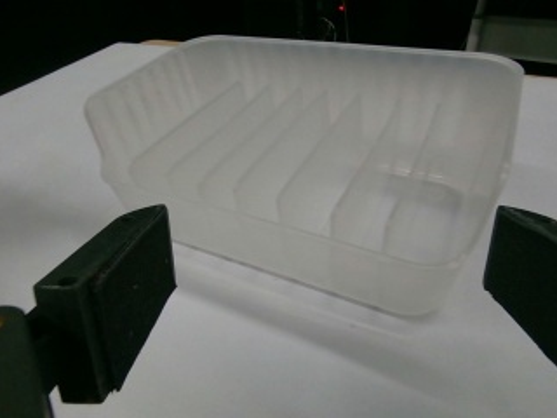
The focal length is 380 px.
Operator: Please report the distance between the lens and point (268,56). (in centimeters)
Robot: 28.3 centimeters
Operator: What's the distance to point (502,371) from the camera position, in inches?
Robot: 6.7 inches
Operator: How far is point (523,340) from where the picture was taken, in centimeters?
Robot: 18.1 centimeters
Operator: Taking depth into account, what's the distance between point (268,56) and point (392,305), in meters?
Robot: 0.199 meters
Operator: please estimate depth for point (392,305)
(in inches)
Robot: 7.4 inches
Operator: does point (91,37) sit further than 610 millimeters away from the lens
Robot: Yes
